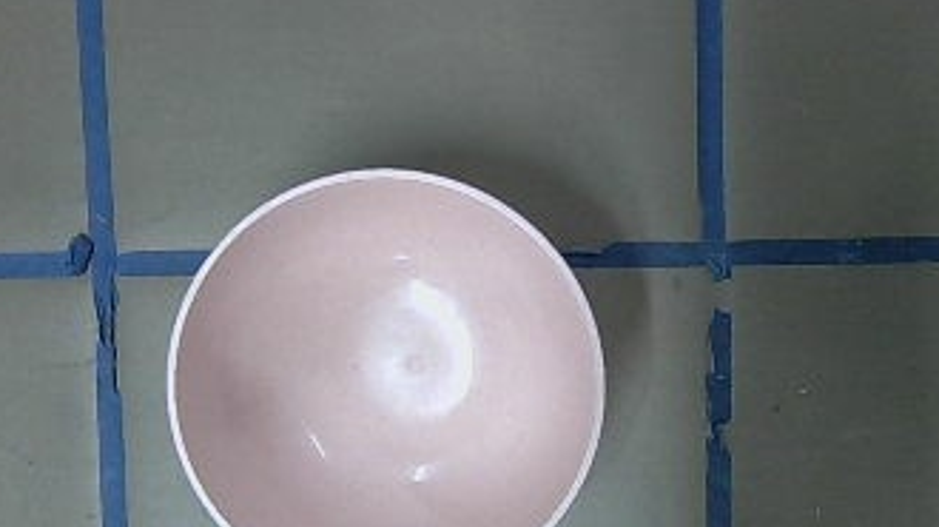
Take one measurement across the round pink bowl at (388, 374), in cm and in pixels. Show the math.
Real size ≈ 15.0 cm
Edges: (169, 387), (601, 387)
Apparent size = 601 - 169 = 432 px
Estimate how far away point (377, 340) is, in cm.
51.0
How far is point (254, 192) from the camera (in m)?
0.515
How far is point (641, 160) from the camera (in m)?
0.512
